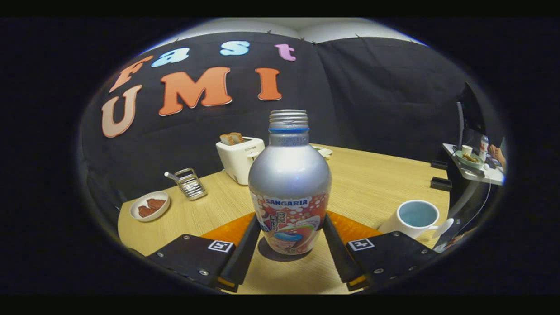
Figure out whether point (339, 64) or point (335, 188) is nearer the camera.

point (335, 188)

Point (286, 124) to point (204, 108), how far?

554 millimetres

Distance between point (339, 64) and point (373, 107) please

335 millimetres

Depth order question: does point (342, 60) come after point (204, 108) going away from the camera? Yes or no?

yes

